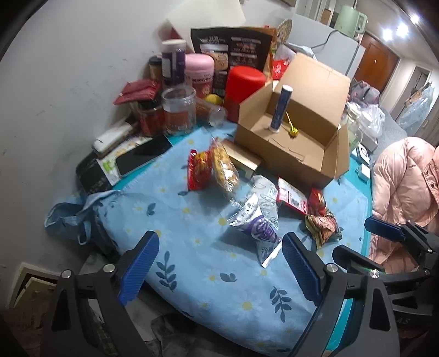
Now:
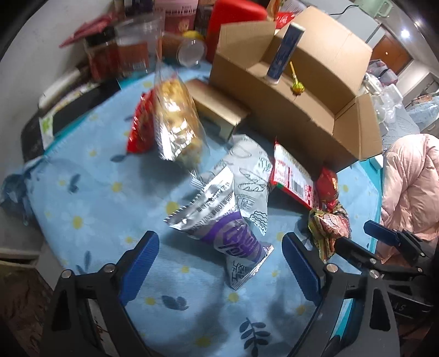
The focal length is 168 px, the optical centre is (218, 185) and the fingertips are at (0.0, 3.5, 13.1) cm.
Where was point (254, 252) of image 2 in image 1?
[272, 237]
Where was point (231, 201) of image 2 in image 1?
[258, 210]
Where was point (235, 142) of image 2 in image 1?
[255, 180]
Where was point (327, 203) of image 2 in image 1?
[319, 211]
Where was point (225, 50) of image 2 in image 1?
[243, 119]
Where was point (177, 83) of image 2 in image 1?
[222, 150]
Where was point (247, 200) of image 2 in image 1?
[266, 211]
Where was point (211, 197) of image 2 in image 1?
[248, 209]
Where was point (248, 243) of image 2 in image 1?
[269, 231]
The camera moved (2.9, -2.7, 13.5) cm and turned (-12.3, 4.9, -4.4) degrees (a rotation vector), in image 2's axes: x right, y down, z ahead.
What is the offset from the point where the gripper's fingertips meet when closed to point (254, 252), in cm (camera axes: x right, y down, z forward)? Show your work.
Match in image 1: (272, 237)
Lens distortion: small
Corrected for the turn = (272, 237) rotated by (12.3, -4.9, 4.4) degrees = (252, 202)
Parallax in y = 202 − 252 = -50 px
Pixels from centre = 202 − 185 = 17 px
Depth = (focal length × move down − pixels from centre × move ahead) / parallax = (168 × (-2.7) − 17 × 13.5) / (-50) = (-453.6 − 229.5) / (-50) = -683.1 / (-50) = 13.7 cm
Right of the camera ≈ 3.2 cm
Down from the camera ≈ 5.9 cm
Offset = (right, down, depth) − fingertips = (3.2, 5.9, 13.7) − (0.0, 3.5, 13.1) = (3.2, 2.4, 0.6) cm
Between the fingers? no
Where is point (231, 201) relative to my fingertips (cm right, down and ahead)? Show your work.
Match in image 1: (258, 210)
Lens distortion: small
Corrected for the turn = (258, 210) rotated by (12.3, -4.9, 4.4) degrees = (242, 176)
Parallax in y = 176 − 201 = -25 px
Pixels from centre = 176 − 185 = -9 px
Depth = (focal length × move down − pixels from centre × move ahead) / parallax = (168 × (-2.7) − (-9) × 13.5) / (-25) = (-453.6 − (-121.5)) / (-25) = -332.1 / (-25) = 13.3 cm
Right of the camera = (x − centre x) × depth / focal length = (231 − 218) × 13.3 / 168 = 1.0 cm
Down from the camera = (y − centre y) × depth / focal length = (201 − 185) × 13.3 / 168 = 1.3 cm
Offset = (right, down, depth) − fingertips = (1.0, 1.3, 13.3) − (0.0, 3.5, 13.1) = (1.0, -2.2, 0.2) cm
Between the fingers? no
